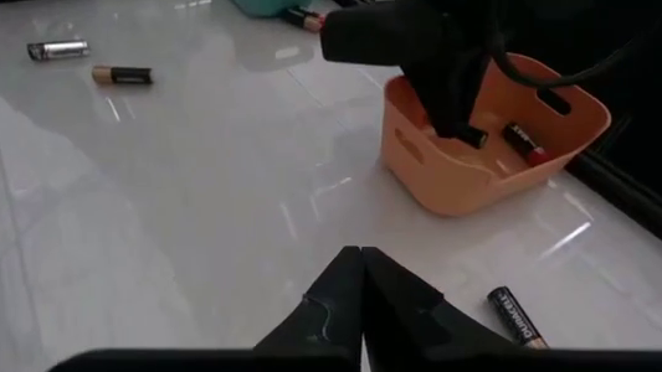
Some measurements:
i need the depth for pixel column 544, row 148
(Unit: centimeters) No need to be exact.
33 cm

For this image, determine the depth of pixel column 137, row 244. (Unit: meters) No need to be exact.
0.24 m

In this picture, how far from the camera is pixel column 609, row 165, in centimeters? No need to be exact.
32 cm

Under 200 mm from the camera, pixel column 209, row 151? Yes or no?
no

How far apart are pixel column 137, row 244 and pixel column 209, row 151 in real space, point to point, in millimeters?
92 mm

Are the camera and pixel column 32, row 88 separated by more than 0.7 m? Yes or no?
no

